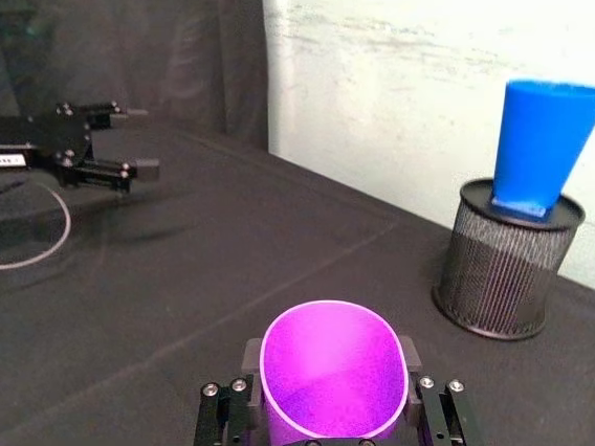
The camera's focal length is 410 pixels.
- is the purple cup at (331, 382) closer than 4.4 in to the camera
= nope
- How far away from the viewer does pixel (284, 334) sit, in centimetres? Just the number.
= 16.0
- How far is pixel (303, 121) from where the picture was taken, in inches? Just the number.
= 39.7
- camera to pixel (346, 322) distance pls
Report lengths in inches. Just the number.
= 6.4
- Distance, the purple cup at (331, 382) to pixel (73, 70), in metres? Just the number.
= 0.785
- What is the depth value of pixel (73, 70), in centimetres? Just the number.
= 74.0
